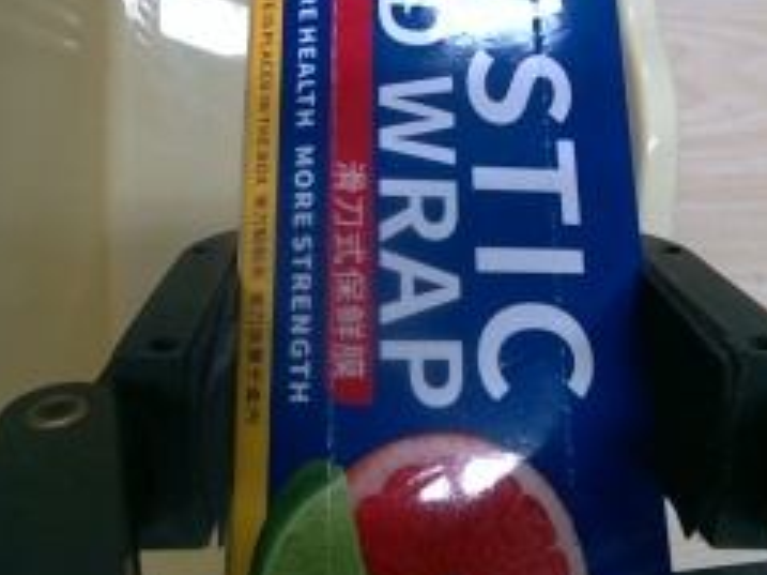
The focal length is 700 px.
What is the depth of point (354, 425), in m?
0.081
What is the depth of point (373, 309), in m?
0.085
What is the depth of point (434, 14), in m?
0.097
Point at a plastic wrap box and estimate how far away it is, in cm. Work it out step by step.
Position in the image: (450, 252)
Endpoints: (277, 237), (640, 237)
Span in the image = 640 - 277 = 363 px
Physical span ~ 4.7 cm
Depth = focal length * physical span / span in the image = 700 * 4.7 / 363 = 9.1 cm
